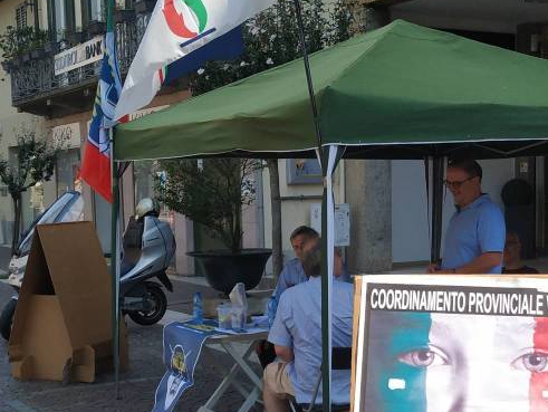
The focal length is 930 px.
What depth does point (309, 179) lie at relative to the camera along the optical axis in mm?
14638

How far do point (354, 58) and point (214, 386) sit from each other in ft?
11.6

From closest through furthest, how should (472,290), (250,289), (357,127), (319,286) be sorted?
(472,290), (357,127), (319,286), (250,289)

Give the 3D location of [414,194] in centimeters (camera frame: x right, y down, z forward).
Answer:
(232, -18, 1538)

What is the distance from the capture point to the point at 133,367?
8.38 meters

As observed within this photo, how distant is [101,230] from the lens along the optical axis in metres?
19.3

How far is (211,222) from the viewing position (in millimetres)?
13295

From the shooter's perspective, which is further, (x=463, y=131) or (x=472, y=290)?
(x=463, y=131)

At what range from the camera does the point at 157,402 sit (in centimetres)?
600

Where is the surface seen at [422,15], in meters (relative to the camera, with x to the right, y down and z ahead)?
(2.28, -2.91, 14.47)

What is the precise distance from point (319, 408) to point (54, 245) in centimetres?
326

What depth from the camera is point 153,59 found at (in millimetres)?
5106

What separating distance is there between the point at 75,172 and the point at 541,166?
12362 millimetres

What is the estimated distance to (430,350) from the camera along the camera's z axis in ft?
9.89

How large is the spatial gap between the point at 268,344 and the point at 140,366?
2894 millimetres

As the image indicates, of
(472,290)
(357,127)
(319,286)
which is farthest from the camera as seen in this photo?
(319,286)

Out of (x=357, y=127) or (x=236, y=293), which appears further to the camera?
(x=236, y=293)

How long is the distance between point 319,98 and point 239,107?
0.97 m

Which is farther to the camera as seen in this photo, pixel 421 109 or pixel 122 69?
pixel 122 69

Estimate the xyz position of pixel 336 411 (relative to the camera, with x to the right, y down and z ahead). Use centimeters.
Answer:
(34, 113, 506)

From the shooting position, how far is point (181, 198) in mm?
13421

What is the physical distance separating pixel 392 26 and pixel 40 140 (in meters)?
20.3

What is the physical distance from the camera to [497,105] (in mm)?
4469
